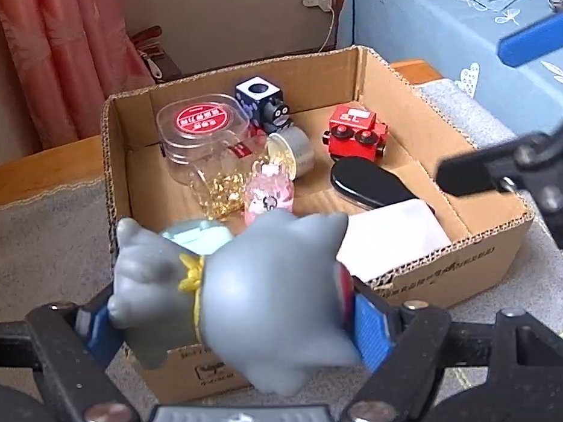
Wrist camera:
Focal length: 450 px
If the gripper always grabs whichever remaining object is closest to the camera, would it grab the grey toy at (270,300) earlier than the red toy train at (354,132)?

Yes

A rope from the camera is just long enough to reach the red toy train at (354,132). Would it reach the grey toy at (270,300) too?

Yes

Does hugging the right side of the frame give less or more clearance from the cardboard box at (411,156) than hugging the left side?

Less

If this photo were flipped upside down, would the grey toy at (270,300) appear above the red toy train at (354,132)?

Yes

